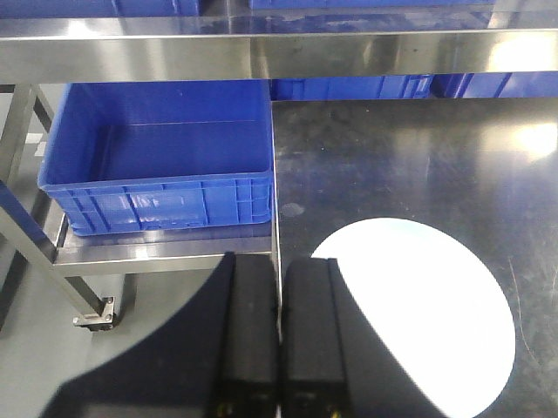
Query: How far back from the lens is the point at [42, 333] in millimeters? Digits only.
Result: 1148
Query: Find out if the point at [17, 135] is farther than 500 millimetres from the camera
True or false?
Result: true
Query: How far do you reckon the point at [176, 225] is from the point at [17, 135] in millimeters? Digits only.
Result: 614
Query: what depth is the point at [316, 302] at
Use millimeters. Digits only.
Result: 94
